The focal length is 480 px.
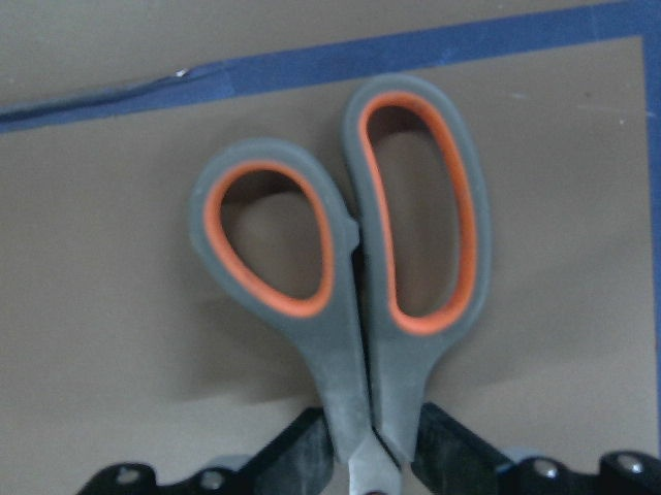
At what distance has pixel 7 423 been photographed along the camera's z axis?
0.138 metres

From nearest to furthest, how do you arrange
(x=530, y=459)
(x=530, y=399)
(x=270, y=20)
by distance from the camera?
(x=530, y=459) < (x=270, y=20) < (x=530, y=399)

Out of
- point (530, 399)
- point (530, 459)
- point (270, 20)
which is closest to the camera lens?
point (530, 459)

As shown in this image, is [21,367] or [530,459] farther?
[21,367]

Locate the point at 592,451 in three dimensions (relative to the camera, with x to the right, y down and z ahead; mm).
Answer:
(83, 65, 152)

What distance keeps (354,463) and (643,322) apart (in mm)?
99

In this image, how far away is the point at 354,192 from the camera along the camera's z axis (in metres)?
0.122

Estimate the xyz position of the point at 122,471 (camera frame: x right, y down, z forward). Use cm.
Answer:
(-4.2, 4.5, 9.6)

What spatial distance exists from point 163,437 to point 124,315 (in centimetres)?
3.9

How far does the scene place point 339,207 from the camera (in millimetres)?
120

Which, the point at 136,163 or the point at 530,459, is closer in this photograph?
the point at 530,459

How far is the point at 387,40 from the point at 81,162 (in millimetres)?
89

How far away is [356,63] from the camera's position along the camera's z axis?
5.10 inches

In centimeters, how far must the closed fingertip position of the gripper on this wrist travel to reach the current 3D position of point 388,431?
4.1

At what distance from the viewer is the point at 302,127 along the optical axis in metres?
0.131

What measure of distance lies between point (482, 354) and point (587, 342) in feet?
0.107

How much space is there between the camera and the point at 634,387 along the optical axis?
0.150m

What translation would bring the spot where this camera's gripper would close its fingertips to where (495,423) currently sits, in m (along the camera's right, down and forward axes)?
(0.038, -0.004, -0.012)

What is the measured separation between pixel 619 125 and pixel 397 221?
0.071 metres

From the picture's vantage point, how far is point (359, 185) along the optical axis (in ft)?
0.396

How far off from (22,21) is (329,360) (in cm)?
11.7

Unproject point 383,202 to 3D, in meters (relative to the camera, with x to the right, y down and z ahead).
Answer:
(0.013, -0.012, 0.122)

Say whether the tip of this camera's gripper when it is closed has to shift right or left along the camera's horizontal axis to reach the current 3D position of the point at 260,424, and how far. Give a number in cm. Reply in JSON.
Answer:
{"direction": "left", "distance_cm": 3.3}

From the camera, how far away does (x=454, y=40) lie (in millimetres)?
130

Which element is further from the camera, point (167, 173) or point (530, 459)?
point (167, 173)

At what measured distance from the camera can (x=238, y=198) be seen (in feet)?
0.418
